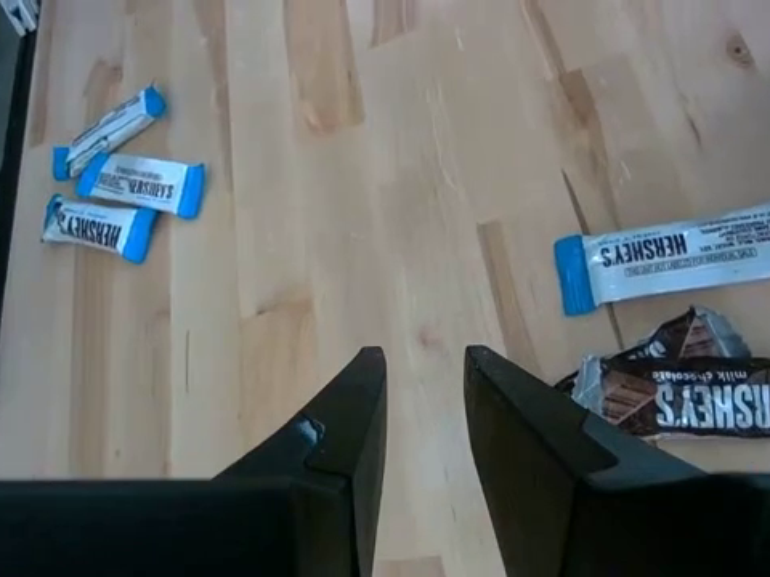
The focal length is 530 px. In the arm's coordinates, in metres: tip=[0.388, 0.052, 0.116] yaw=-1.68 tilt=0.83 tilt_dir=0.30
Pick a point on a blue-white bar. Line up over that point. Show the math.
Blue-white bar: pixel (698, 249)
Going straight down, the gripper lands at: (530, 430)
Offset right in the image ≈ 0.070 m
Offset up in the image ≈ 0.062 m
Image right, in the arm's axes = (cos(yaw), sin(yaw)) = (cos(-1.68), sin(-1.68)) = (-0.109, -0.994)
Image up, in the arm's axes = (-sin(yaw), cos(yaw)) = (0.994, -0.109)
Move = offset right × image right + offset up × image up = 0.070 × (-0.109, -0.994) + 0.062 × (0.994, -0.109) = (0.054, -0.076) m
Target = tip + move = (0.388, 0.052) + (0.054, -0.076) = (0.442, -0.024) m
Length of the move = √(0.054² + (-0.076)²) = 0.093 m
Already lined up (within 0.02 m)? 0.093 ≥ 0.02, so no
